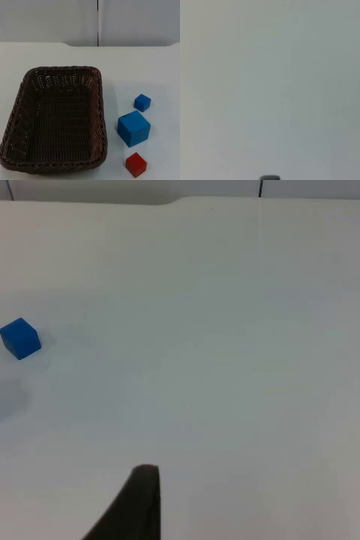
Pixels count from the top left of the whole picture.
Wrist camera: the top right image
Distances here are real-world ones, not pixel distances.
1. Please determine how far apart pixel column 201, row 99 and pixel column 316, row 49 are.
Somewhere around 19.6 centimetres.
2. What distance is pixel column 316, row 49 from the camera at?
Its depth is about 60.1 centimetres.
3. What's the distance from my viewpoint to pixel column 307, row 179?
Around 44.6 centimetres.
